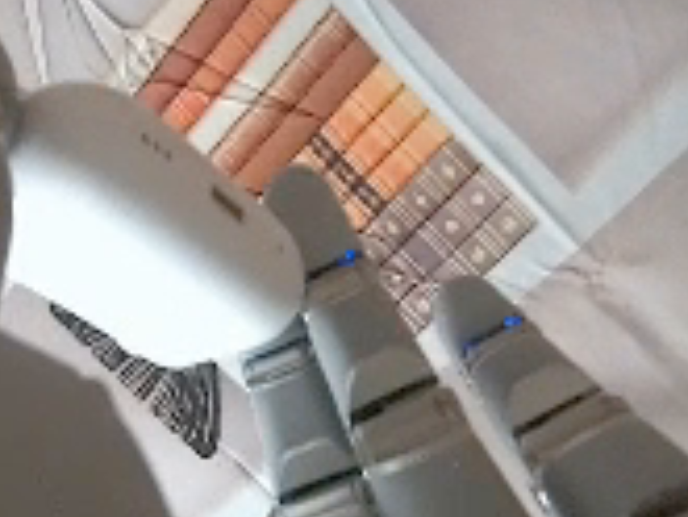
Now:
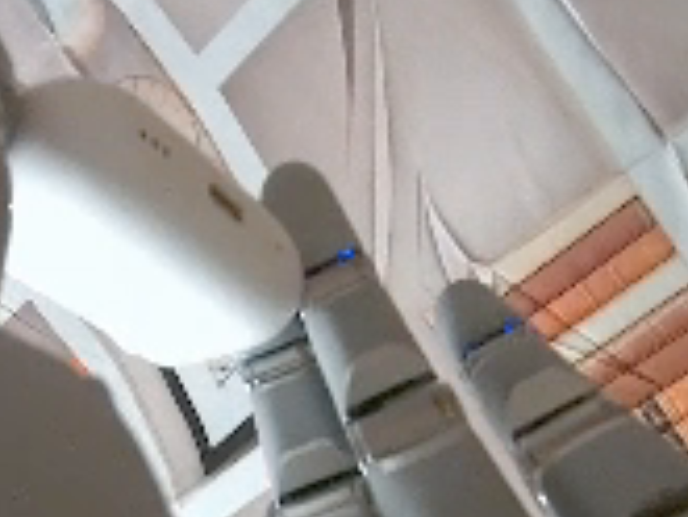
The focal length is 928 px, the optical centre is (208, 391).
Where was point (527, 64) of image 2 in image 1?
out of view
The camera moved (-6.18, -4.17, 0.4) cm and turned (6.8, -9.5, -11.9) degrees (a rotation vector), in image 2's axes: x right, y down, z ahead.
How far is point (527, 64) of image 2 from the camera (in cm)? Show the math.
Same point in image 1: out of view, so can't triangulate
Depth by eye ≈ 39.8 cm
